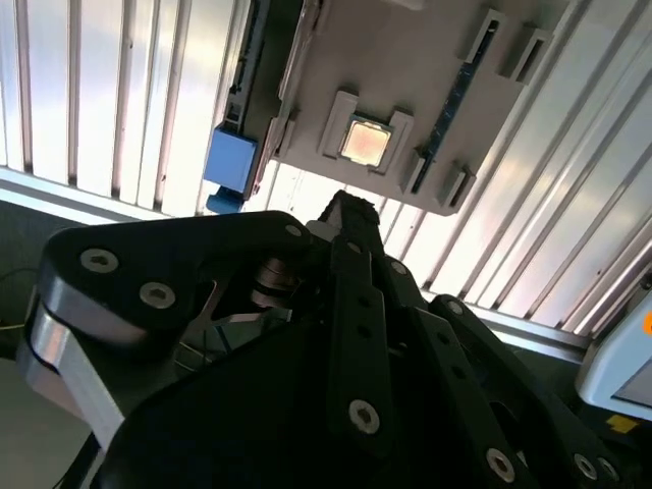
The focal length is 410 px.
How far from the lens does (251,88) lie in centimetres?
18.1

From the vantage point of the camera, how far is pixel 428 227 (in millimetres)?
387

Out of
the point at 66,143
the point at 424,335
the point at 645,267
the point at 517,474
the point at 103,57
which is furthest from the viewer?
the point at 645,267

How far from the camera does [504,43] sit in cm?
29.9

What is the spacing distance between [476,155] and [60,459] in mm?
1741

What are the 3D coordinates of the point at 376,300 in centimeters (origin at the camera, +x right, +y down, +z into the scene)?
(1.3, 1.4, 10.0)

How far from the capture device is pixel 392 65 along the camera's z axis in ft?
1.011

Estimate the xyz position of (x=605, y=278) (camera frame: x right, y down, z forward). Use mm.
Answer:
(286, 38, 407)

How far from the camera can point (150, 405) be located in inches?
2.37

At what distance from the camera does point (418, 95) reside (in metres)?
0.318

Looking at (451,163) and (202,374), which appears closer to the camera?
(202,374)

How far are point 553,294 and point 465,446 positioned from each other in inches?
16.10

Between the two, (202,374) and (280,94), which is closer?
(202,374)

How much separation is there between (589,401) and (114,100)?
1.829ft

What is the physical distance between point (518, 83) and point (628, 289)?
0.847ft

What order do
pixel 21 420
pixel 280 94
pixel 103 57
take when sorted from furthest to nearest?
pixel 21 420
pixel 103 57
pixel 280 94

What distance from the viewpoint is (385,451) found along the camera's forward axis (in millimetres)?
63

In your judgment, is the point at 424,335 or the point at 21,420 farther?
the point at 21,420

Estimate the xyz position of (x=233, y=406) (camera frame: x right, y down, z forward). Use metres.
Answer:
(-0.015, 0.027, 0.066)

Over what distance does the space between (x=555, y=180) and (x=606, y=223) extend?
7.3cm

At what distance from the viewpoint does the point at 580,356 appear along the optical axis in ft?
1.489

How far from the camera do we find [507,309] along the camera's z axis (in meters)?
0.430

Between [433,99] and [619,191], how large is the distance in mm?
197
